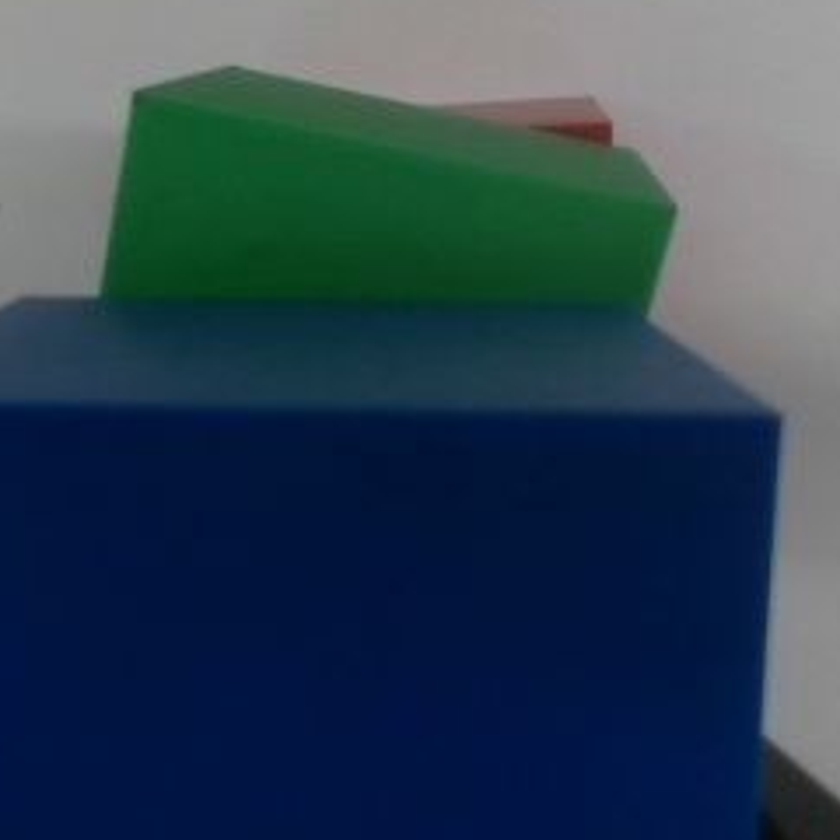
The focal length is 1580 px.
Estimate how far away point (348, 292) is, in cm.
14.6
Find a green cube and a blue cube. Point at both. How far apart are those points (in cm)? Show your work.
Green cube: at (306, 190), depth ≈ 14.3 cm
Blue cube: at (306, 565), depth ≈ 9.6 cm
Offset in the image plane ≈ 3.0 cm
Depth offset = 14.3 - 9.6 = 4.7 cm
Straight-line distance = sqrt(offset in the image plane^2 + depth offset^2) = sqrt(3.0^2 + 4.7^2) = 5.6 cm
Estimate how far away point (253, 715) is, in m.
0.098
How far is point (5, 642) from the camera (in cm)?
9.7
